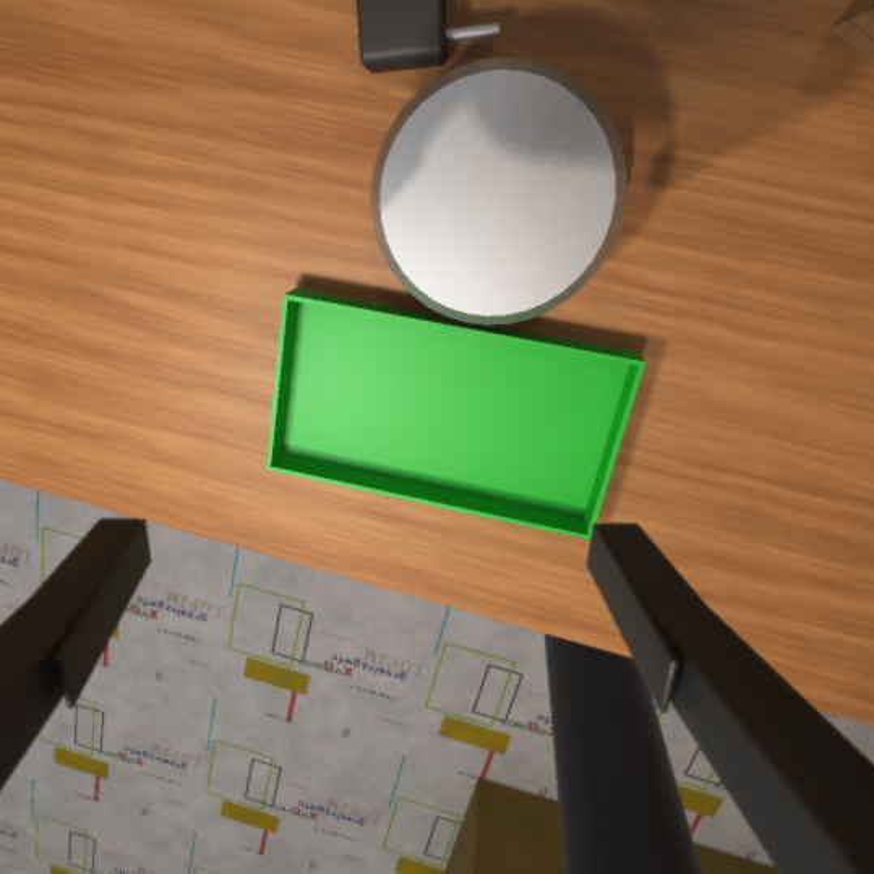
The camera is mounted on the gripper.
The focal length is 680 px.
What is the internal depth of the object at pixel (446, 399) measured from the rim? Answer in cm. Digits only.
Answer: 1.5
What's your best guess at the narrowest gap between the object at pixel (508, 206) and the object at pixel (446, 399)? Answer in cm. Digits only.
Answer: 0.5
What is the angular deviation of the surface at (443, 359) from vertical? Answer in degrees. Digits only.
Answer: 90
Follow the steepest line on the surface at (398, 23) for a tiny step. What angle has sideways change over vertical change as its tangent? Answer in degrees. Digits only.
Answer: 90
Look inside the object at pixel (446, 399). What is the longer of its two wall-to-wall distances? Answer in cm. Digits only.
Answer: 13.7
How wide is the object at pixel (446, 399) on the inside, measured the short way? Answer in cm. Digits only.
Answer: 7.3
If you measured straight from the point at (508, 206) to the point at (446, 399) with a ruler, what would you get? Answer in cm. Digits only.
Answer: 8.7
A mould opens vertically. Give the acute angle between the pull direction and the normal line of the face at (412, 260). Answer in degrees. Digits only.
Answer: 0
